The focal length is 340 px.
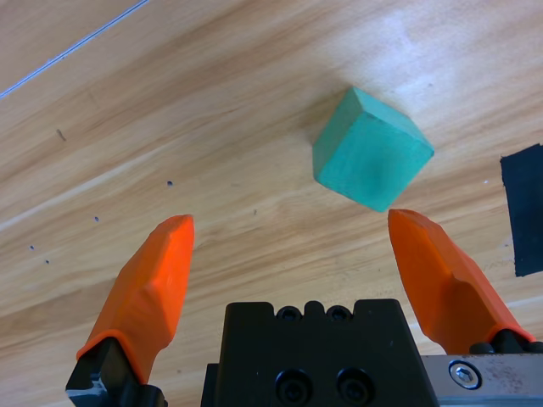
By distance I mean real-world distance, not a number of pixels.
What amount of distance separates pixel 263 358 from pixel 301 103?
0.144 meters

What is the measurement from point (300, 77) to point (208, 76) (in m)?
0.049

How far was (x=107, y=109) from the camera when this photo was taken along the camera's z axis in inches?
7.51

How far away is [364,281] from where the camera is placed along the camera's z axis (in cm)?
25.1

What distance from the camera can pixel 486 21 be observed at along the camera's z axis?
0.153 meters

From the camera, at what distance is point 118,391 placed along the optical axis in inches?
2.97

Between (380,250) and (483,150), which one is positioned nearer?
(483,150)

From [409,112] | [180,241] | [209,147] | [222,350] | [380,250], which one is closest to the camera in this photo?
[222,350]

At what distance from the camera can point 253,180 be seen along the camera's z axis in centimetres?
20.9

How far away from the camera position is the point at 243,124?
0.190m

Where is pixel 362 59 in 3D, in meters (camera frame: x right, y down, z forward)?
(0.046, -0.073, 0.166)

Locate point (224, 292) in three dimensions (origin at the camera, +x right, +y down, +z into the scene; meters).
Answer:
(-0.037, 0.070, 0.269)

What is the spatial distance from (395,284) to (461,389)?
196 mm

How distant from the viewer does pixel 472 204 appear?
8.17 inches

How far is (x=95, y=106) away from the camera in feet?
0.623

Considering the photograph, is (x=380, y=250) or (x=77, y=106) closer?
(x=77, y=106)

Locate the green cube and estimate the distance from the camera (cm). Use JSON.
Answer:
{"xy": [371, 150], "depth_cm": 14.9}

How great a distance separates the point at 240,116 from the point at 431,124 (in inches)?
4.14
